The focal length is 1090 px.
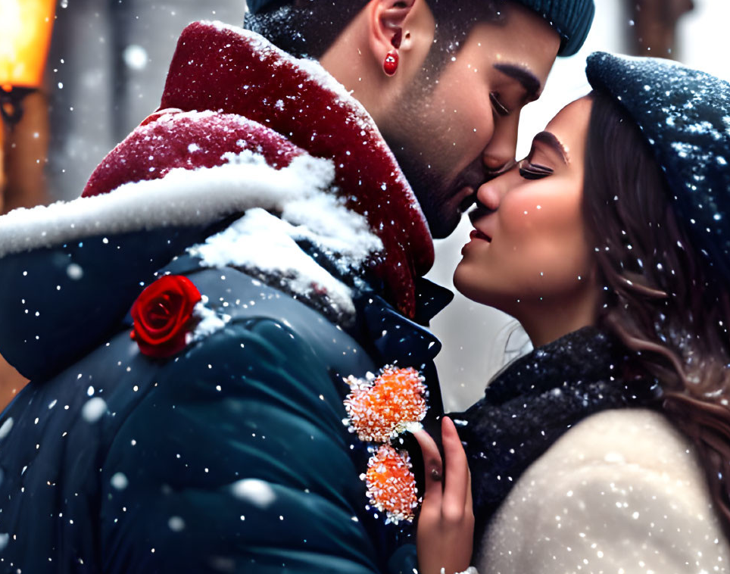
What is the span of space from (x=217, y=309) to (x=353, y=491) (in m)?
0.26

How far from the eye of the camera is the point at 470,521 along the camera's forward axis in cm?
147

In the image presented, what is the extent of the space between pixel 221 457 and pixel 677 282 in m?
0.82

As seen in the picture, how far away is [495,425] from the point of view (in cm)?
165

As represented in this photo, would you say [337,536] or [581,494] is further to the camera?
[581,494]

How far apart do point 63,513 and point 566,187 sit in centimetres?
91

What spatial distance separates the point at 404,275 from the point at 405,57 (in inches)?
15.6

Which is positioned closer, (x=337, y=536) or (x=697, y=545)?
(x=337, y=536)

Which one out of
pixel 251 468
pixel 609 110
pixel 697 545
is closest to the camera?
pixel 251 468

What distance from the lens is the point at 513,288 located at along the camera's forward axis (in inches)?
69.5

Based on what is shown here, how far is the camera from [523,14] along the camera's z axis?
1750 millimetres

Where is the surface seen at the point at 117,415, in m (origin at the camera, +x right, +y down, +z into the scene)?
(-0.27, 0.14, 1.23)

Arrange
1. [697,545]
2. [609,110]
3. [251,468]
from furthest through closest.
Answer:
[609,110] > [697,545] > [251,468]

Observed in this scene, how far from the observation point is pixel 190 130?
1352 mm

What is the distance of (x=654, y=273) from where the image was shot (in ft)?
5.48

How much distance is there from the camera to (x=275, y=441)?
1182 millimetres

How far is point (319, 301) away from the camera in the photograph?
130 cm

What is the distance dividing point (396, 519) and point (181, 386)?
1.02ft

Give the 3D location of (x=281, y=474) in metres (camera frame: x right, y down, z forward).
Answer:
(-0.09, 0.20, 1.18)

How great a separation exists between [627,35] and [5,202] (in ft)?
8.01

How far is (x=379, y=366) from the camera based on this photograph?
1328mm

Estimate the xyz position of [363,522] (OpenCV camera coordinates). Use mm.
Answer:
(-1, 272, 1284)

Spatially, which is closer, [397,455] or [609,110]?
[397,455]
